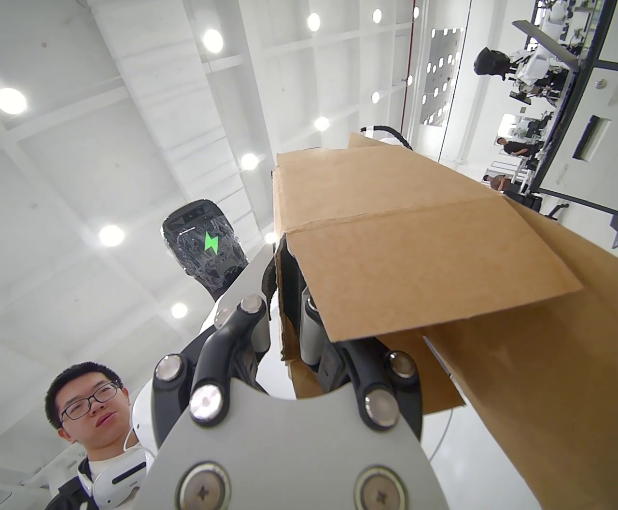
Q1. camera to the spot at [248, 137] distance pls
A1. 166.7 inches.

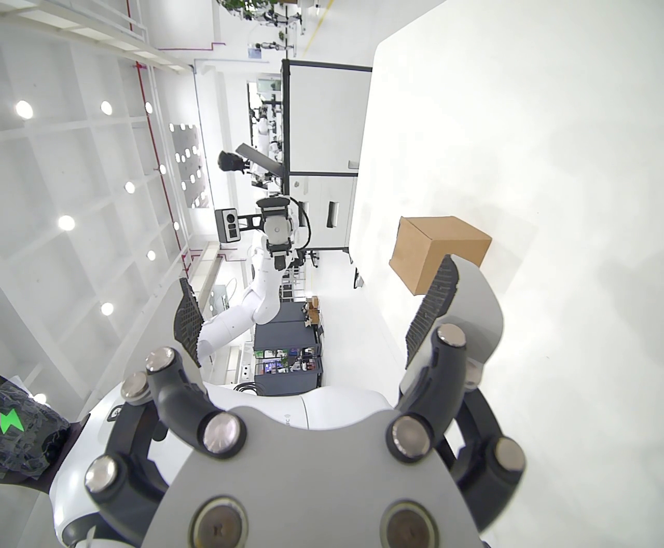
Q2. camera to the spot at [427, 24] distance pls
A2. 14.9 inches.

